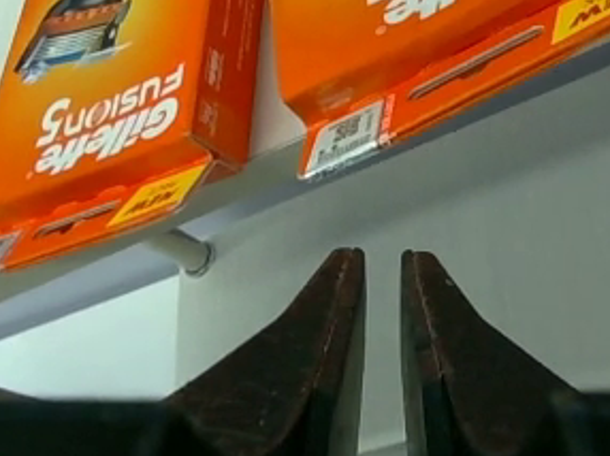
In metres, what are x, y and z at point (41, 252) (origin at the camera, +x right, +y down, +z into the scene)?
(-0.076, 0.007, 0.253)

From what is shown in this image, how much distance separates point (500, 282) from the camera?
511mm

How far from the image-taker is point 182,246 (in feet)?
2.12

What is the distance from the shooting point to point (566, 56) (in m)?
0.17

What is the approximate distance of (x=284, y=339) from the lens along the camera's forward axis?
0.10 meters

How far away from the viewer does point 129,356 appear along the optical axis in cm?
77.1

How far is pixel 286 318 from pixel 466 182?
0.46 meters

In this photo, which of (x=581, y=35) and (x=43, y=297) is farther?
(x=43, y=297)

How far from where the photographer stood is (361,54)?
0.20 metres

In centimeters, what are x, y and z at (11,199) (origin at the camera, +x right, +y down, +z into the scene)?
(-9.1, -1.0, 27.2)

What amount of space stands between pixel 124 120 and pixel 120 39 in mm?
38

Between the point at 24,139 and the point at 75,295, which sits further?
the point at 75,295

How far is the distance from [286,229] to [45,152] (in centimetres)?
36.6

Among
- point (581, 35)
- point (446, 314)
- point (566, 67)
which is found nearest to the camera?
point (446, 314)

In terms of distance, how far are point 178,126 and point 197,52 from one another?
26 mm

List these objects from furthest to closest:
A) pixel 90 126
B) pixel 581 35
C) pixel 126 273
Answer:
pixel 126 273 → pixel 90 126 → pixel 581 35

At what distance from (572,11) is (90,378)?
681 mm

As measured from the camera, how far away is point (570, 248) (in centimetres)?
49.1

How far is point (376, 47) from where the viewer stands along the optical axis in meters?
0.20

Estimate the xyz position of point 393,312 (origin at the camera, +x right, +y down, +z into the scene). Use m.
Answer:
(0.058, 0.054, 0.549)

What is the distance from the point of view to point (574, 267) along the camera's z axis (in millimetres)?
485

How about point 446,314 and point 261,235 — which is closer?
point 446,314

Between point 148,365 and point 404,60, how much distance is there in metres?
0.59
